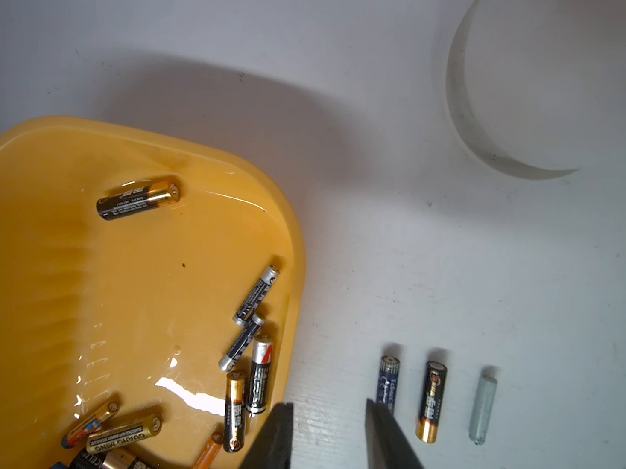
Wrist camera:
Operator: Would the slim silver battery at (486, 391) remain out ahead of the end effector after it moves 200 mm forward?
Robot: Nope.
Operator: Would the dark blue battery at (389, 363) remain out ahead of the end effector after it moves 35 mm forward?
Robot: Yep.
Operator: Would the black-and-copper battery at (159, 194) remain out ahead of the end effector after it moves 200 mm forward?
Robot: Nope.
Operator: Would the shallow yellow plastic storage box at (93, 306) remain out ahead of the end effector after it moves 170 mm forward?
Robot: Nope.
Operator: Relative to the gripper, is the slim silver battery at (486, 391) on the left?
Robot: Nope.
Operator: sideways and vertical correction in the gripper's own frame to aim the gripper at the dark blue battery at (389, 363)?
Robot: Right: 43 mm, down: 60 mm.
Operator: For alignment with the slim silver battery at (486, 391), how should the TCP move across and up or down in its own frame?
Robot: Right: 111 mm, down: 81 mm.
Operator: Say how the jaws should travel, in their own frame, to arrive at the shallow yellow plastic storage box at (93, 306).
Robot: Left: 162 mm, down: 32 mm, forward: 99 mm.
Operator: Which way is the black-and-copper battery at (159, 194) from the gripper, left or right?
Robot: Left.
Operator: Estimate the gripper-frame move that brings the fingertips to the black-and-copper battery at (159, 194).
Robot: Left: 106 mm, up: 38 mm, forward: 115 mm.
